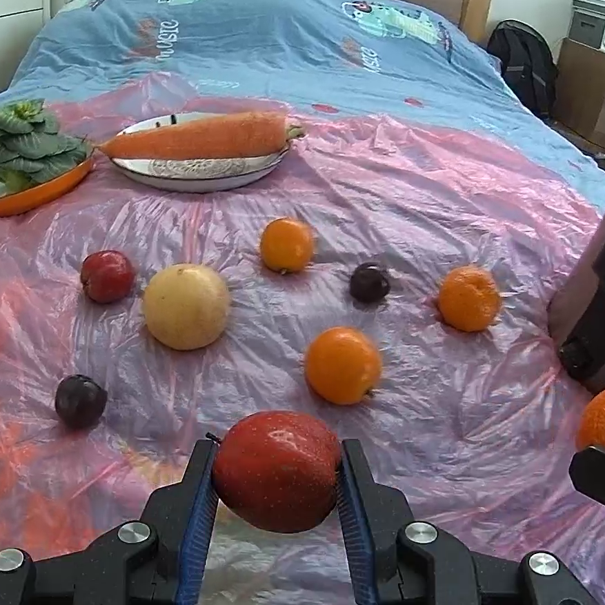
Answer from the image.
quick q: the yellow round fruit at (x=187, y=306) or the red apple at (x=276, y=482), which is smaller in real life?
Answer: The red apple
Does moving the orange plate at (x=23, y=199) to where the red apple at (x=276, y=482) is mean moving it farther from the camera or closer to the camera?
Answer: Closer
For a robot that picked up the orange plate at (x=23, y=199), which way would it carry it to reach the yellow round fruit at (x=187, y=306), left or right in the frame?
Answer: Right
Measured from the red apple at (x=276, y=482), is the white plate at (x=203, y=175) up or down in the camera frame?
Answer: Up
